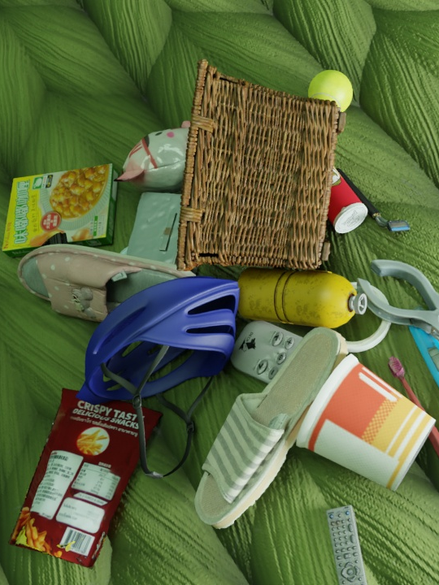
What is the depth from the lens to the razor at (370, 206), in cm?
103.7
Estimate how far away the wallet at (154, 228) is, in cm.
105.3
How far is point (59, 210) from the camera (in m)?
1.120
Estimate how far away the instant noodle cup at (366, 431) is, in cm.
86.0
